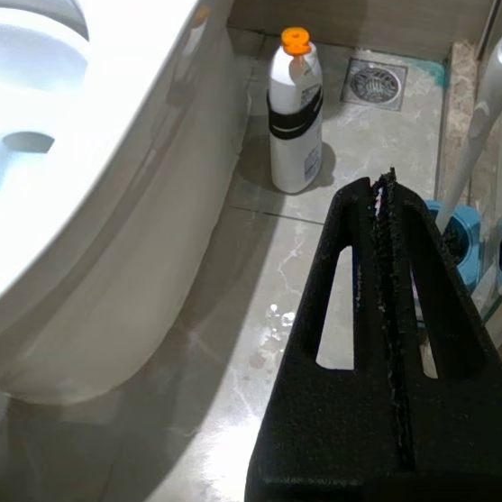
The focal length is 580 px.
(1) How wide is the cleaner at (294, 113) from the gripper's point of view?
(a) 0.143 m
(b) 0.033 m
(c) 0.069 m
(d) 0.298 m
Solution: (c) 0.069 m
